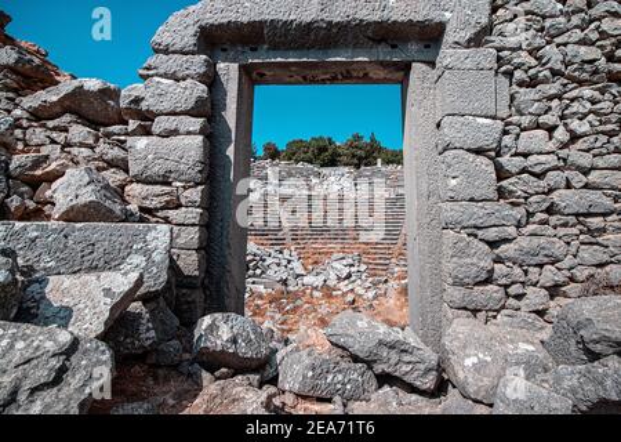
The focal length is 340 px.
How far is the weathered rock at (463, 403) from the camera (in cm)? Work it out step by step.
Endpoints: (440, 406), (491, 408)
Actual span ~ 32.1 cm
Span in pixels = sqrt((491 - 440)**2 + (408 - 406)**2) = 51 px
Distance = focal length * actual span / span in pixels = 340 * 32.1 / 51 = 214.0 cm
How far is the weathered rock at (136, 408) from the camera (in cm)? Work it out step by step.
Endpoints: (111, 408), (157, 407)
Actual span ~ 25.2 cm
Span in pixels = sqrt((157 - 111)**2 + (408 - 407)**2) = 46 px
Distance = focal length * actual span / span in pixels = 340 * 25.2 / 46 = 186.3 cm
